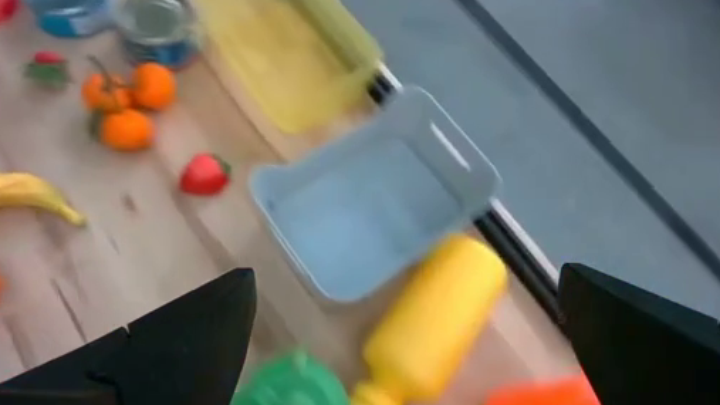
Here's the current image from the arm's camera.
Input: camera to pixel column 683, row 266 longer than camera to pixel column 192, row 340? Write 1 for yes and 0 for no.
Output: 1
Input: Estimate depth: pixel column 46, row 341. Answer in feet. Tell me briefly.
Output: From where the picture was taken, pixel column 46, row 341 is about 1.2ft away.
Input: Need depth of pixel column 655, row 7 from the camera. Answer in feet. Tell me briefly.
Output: The distance from the camera to pixel column 655, row 7 is 6.9ft.
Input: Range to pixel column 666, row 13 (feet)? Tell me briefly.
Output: Relative to the camera, pixel column 666, row 13 sits at a depth of 6.8ft.
